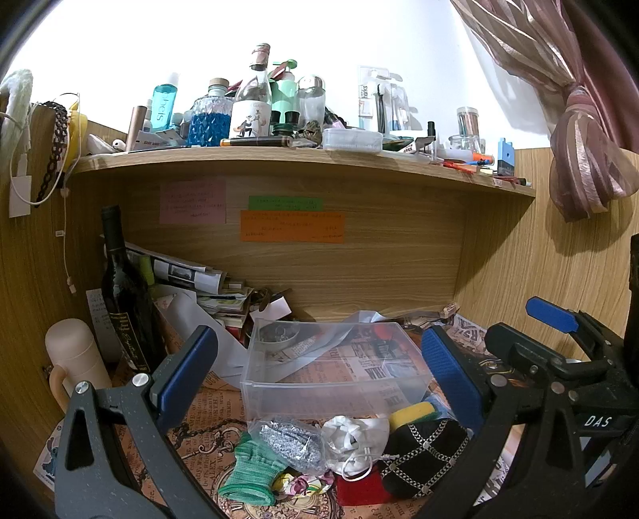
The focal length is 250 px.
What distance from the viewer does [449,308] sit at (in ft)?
1.872

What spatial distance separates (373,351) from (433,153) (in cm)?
37.0

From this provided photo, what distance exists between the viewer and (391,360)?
42.7cm

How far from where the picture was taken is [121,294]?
22.9cm

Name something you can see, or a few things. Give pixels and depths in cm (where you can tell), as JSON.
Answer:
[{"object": "dark wine bottle", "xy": [124, 308], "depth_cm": 23.0}, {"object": "red cloth", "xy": [360, 489]}, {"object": "yellow sponge", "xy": [411, 413], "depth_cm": 25.1}, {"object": "small flowered scrap", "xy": [298, 483]}, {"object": "shelf", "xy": [304, 157], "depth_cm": 24.5}, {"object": "green knitted glove", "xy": [250, 473]}]

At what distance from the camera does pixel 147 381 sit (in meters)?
0.061

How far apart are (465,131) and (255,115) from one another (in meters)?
0.451

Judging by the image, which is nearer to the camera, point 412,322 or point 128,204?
point 128,204

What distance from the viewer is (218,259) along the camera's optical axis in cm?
46.5

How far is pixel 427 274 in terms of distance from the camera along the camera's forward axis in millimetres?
556

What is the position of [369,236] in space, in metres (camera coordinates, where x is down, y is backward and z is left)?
(-0.047, -0.508, -0.105)

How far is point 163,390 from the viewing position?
6.0 centimetres

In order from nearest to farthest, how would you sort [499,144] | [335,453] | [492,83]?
[335,453], [499,144], [492,83]

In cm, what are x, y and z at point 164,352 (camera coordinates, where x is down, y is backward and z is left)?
(13.5, -28.3, 22.1)

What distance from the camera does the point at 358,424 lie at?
235mm

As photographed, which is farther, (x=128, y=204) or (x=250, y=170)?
(x=128, y=204)

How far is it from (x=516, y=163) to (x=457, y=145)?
0.449 ft

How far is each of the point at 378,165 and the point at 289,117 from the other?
0.524 feet
